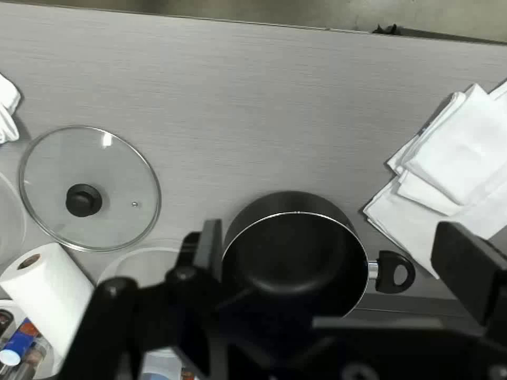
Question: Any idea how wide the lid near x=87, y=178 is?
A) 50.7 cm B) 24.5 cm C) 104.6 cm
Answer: B

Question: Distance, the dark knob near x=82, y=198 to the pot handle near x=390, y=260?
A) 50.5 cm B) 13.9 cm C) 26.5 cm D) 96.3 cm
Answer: A

